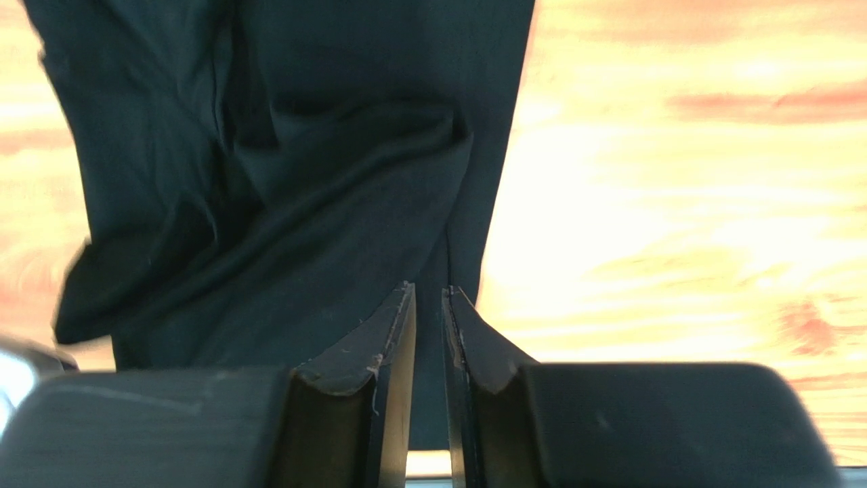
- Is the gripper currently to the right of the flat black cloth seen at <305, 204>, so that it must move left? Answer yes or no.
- yes
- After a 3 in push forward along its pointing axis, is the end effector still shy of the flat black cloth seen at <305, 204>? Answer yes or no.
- yes
